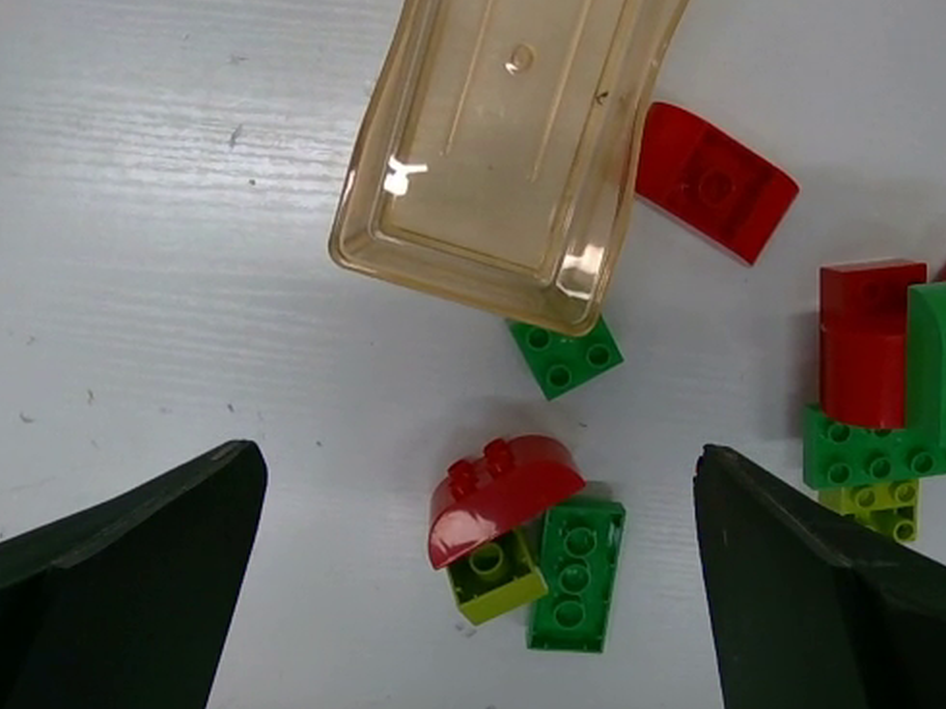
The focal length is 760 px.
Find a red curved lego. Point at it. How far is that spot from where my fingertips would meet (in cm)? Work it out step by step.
Where the fingertips would meet: at (463, 463), depth ≈ 14.9 cm
Red curved lego: at (487, 495), depth ≈ 27.2 cm
Ahead = object depth - fingertip depth = 27.2 - 14.9 = 12.3 cm
Right of the fingertips ≈ 0.4 cm
Down from the fingertips ≈ 2.5 cm
Distance = √(ahead² + right² + down²) = √(12.3² + 0.4² + 2.5²) = 12.6 cm
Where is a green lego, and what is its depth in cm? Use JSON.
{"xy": [582, 534], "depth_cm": 30.2}
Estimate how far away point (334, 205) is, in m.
0.273
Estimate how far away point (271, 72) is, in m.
0.261
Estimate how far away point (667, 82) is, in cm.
27.1
